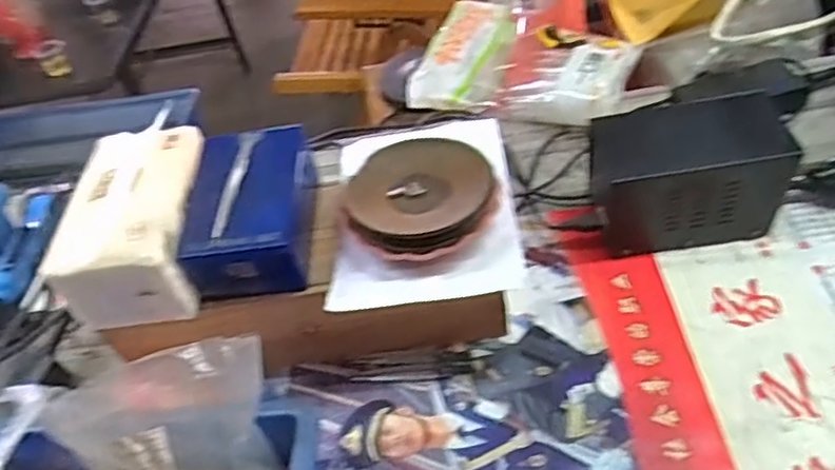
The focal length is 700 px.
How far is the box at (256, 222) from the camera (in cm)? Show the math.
Edge pixels: (249, 130), (249, 295)
True span: about 14.0 cm
Apparent span = 295 - 130 = 165 px
Distance = focal length * true span / apparent span = 700 * 14.0 / 165 = 59.4 cm
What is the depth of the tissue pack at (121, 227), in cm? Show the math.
Edge pixels: (121, 132), (121, 327)
True span: about 16.3 cm
Apparent span = 327 - 132 = 195 px
Distance = focal length * true span / apparent span = 700 * 16.3 / 195 = 58.5 cm
